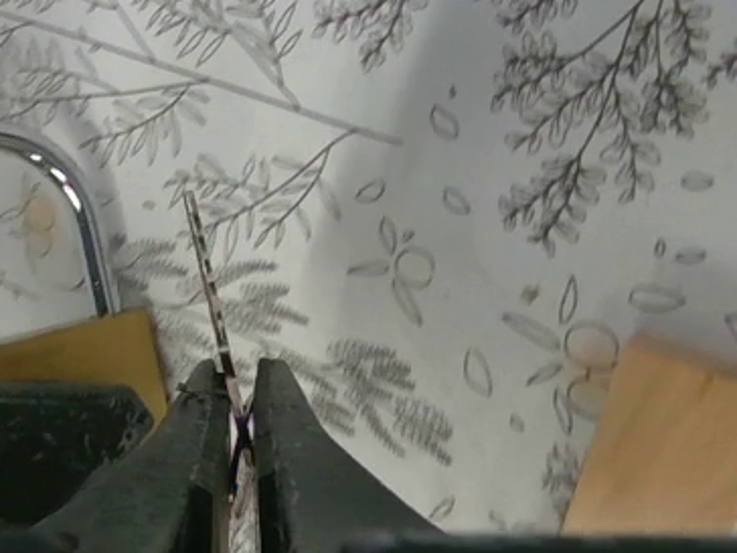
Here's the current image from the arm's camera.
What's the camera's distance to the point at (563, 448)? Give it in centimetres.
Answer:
17.4 centimetres
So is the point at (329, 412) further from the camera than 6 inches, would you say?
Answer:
yep
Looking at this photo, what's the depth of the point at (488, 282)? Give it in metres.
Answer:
0.174 metres
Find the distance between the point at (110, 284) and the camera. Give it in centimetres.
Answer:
21.5 centimetres
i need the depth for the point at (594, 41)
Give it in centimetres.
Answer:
15.8 centimetres
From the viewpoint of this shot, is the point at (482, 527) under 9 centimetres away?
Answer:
nope
